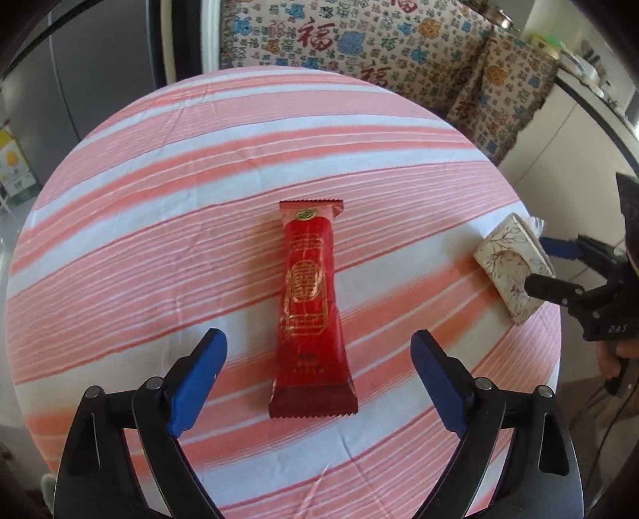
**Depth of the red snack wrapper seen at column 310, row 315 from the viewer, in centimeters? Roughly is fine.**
12 centimeters.

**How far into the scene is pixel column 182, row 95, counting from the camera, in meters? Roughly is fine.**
0.25 meters.

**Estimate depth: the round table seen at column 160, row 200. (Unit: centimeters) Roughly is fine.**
16 centimeters.

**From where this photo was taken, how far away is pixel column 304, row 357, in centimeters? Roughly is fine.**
11 centimeters.

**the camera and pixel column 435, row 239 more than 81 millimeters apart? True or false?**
True.

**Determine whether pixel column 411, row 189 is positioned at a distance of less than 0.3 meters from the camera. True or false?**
True.

